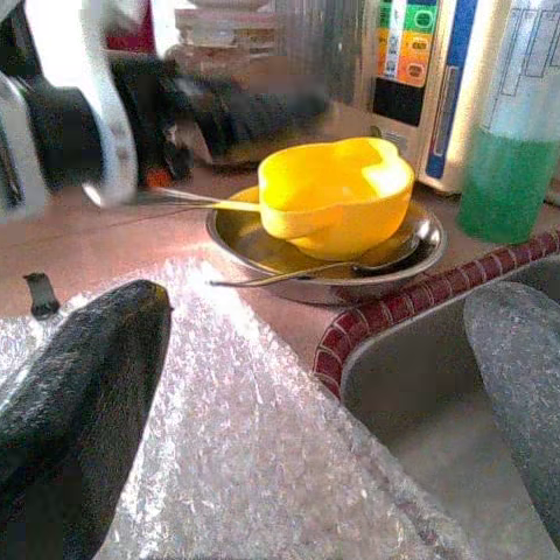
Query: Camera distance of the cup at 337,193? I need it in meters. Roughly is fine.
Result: About 0.37 m.
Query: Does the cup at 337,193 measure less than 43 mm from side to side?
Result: Nope.
